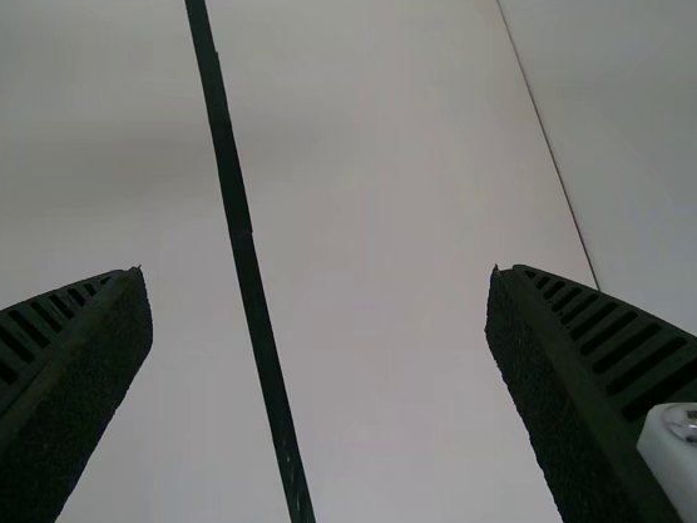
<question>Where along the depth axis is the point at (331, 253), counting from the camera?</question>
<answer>I'd estimate 16.8in.</answer>
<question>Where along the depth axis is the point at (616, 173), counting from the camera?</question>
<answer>I'd estimate 16.4in.</answer>
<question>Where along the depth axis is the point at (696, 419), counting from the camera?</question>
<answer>I'd estimate 2.4in.</answer>
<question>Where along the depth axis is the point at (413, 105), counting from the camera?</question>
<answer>I'd estimate 18.7in.</answer>
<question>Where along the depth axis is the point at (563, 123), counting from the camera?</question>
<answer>I'd estimate 18.3in.</answer>
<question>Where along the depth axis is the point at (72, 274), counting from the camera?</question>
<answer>I'd estimate 15.4in.</answer>
